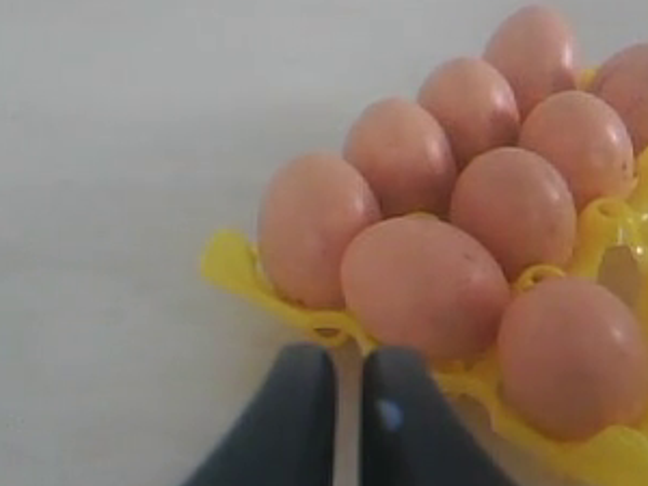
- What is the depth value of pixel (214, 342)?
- 37.0 centimeters.
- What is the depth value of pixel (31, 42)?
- 54.5 centimeters.
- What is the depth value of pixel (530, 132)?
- 37.6 centimeters.
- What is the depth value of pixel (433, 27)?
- 58.9 centimeters.
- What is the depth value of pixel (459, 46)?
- 57.5 centimeters.
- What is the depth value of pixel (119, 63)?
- 53.2 centimeters.
